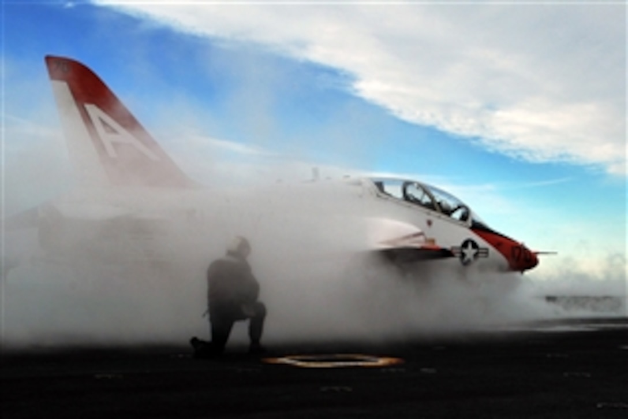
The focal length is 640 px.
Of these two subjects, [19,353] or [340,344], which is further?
[340,344]

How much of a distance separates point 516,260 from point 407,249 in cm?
648

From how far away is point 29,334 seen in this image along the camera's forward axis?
1609 cm

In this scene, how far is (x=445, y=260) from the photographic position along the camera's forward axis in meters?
22.1

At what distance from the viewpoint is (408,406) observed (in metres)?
6.66

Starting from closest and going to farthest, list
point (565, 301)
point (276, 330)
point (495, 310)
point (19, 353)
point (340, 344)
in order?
1. point (19, 353)
2. point (340, 344)
3. point (276, 330)
4. point (495, 310)
5. point (565, 301)

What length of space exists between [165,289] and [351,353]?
7520mm

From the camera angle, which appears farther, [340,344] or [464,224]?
[464,224]

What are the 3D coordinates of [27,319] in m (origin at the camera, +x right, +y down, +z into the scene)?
(-8.20, 3.16, 18.39)

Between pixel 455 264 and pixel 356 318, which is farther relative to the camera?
pixel 455 264

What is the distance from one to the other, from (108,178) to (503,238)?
14512mm

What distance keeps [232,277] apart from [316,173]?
11.1 metres

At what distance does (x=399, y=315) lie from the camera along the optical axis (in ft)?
66.0

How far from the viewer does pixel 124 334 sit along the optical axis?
55.1ft

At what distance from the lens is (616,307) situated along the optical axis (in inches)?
2042

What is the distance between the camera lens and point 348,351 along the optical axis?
13.0 metres

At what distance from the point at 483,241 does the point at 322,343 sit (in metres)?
10.6

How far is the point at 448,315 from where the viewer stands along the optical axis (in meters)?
21.0

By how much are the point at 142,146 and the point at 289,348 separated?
1147cm

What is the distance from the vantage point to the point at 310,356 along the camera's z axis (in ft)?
39.2

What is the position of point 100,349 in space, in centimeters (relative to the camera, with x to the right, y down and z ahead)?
(-437, 288, 1315)

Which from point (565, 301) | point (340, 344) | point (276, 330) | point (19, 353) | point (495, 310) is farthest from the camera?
point (565, 301)

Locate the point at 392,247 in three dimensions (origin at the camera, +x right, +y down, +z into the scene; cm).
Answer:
(249, 120, 2025)
